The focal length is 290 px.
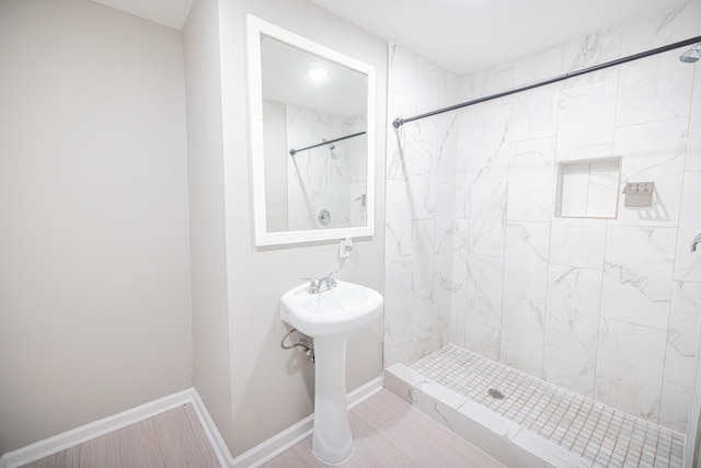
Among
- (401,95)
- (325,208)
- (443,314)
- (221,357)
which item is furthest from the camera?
(443,314)

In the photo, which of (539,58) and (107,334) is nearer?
(107,334)

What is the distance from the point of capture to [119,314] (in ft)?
5.69

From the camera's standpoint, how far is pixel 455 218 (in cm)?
261

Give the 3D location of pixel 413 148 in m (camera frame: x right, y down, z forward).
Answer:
(0.47, -0.64, 2.17)

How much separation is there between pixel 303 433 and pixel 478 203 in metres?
2.12

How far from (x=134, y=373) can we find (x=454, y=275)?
2.50 meters

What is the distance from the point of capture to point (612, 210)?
6.08 feet

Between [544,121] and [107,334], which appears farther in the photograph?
[544,121]

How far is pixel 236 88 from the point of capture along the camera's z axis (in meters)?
1.36

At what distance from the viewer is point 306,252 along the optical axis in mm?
1656

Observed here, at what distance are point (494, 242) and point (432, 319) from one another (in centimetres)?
83

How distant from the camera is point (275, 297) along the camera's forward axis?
154cm

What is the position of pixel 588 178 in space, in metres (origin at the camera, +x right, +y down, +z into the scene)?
(1.62, -0.38, 1.95)

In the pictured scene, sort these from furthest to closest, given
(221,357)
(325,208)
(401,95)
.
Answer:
1. (401,95)
2. (325,208)
3. (221,357)

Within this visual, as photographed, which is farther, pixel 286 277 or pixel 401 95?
pixel 401 95

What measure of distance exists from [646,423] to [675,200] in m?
1.32

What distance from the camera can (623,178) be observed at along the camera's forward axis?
176 centimetres

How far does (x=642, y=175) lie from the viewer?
1.70 m

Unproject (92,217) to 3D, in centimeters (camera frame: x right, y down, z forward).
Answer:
(-145, -9, 162)

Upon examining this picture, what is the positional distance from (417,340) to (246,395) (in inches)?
55.8

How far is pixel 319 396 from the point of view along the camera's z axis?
5.06 feet

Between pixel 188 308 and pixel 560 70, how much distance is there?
9.96 ft
